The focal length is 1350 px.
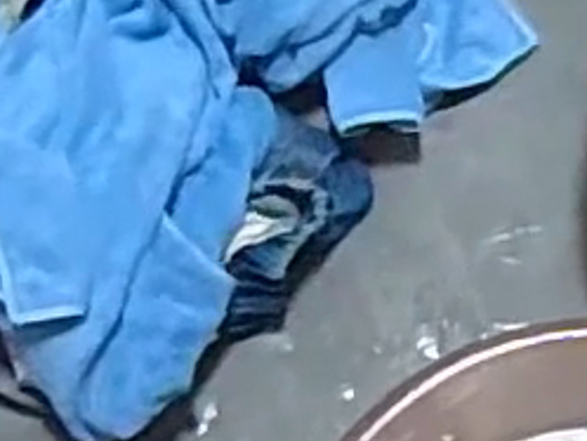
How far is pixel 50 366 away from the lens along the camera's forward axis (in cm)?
77.0

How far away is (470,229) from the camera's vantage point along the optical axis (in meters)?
0.886

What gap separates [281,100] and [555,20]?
0.626ft

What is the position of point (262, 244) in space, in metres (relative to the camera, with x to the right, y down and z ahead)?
(-0.017, 0.014, 0.829)

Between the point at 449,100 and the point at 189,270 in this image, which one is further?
the point at 449,100

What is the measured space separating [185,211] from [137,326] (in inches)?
2.94

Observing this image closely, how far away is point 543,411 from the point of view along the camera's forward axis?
0.824 m

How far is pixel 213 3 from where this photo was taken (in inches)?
34.00

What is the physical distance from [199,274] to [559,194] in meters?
0.240

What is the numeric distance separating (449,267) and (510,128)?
10.2cm

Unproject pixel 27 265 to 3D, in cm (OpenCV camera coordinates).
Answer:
(-13.8, 2.2, 75.3)

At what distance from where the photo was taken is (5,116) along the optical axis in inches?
31.35

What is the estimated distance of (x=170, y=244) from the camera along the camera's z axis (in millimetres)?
793

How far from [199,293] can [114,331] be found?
53 millimetres

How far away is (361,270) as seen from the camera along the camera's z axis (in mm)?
878

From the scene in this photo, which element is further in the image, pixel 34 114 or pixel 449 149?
pixel 449 149

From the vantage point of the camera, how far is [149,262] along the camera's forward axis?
78.7 cm

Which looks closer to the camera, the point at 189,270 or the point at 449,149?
the point at 189,270

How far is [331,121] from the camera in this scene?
2.876 ft

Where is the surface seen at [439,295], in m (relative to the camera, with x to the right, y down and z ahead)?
(0.093, 0.049, 0.871)

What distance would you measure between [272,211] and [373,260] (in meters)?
0.082
